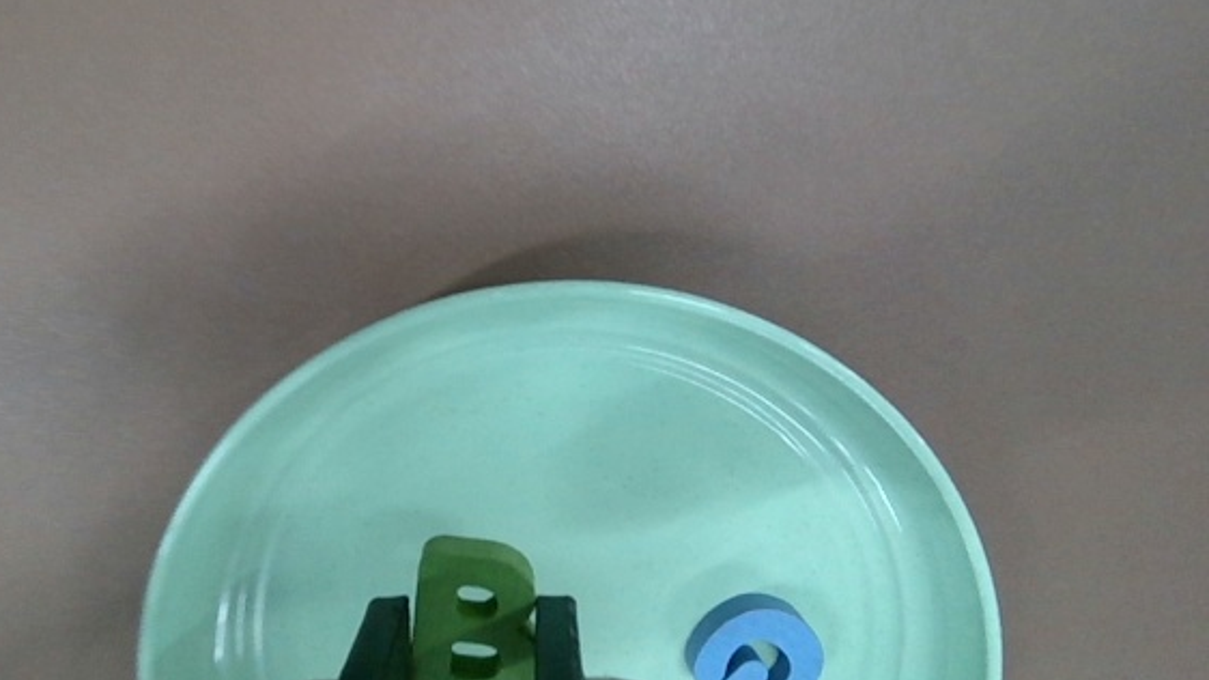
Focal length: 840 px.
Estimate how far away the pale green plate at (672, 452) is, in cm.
18.4
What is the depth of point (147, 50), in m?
0.187
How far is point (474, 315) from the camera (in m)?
0.177
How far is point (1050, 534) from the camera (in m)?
0.209
